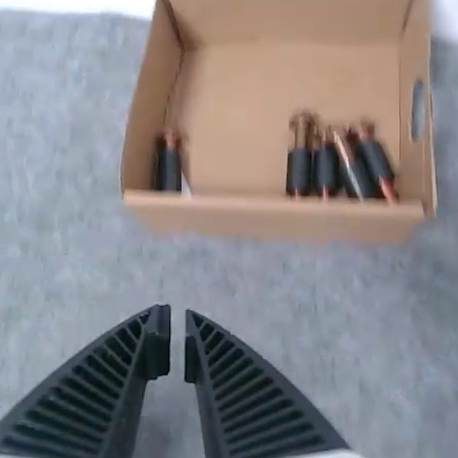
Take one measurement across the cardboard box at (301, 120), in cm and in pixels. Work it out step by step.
True size ~ 19.7 cm
Edge pixels: (129, 120), (430, 120)
Size in pixels = 430 - 129 = 301 px
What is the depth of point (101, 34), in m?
0.43
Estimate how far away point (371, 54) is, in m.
0.37
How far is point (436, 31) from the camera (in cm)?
37.0
